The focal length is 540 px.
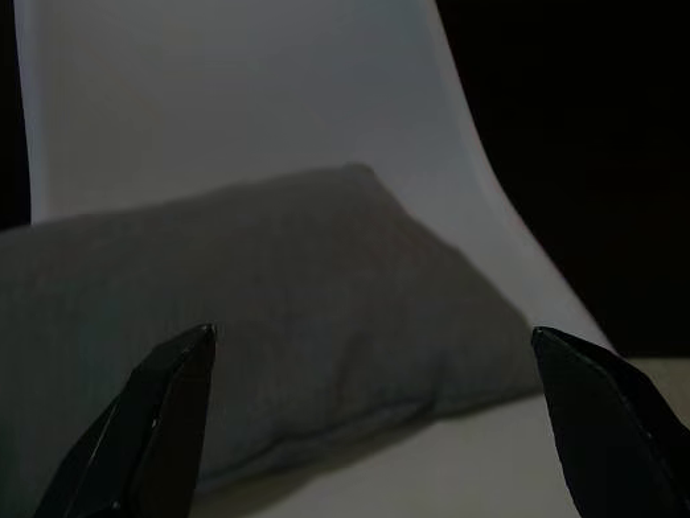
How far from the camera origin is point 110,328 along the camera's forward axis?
0.903 feet

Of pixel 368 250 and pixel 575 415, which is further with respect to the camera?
pixel 368 250

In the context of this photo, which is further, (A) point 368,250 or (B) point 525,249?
(B) point 525,249

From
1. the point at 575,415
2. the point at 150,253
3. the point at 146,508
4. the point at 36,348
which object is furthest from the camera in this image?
the point at 150,253

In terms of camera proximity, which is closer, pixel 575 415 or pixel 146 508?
pixel 146 508

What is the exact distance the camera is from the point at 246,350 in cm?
28.6

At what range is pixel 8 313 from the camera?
0.897ft

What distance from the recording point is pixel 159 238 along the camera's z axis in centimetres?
34.3

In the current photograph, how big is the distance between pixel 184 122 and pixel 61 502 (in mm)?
447

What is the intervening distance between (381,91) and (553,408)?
1.394 ft

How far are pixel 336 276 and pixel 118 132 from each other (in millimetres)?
258

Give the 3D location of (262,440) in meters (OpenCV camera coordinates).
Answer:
(-0.043, 0.095, 0.275)

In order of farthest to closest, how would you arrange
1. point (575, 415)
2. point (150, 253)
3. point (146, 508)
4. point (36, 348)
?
point (150, 253)
point (36, 348)
point (575, 415)
point (146, 508)

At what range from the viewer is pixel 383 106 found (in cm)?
49.4

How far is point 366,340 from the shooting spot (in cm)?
30.9

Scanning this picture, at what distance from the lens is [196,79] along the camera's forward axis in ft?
1.547

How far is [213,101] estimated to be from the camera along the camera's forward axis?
477mm

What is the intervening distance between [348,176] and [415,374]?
215mm

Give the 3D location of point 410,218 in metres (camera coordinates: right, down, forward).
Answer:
(0.050, -0.031, 0.410)

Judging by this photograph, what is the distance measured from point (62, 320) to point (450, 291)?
8.98 inches

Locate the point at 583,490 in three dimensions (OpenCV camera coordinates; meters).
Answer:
(0.041, 0.040, 0.092)

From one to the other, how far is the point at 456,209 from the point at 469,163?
0.050 metres

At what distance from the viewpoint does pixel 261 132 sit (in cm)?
49.0
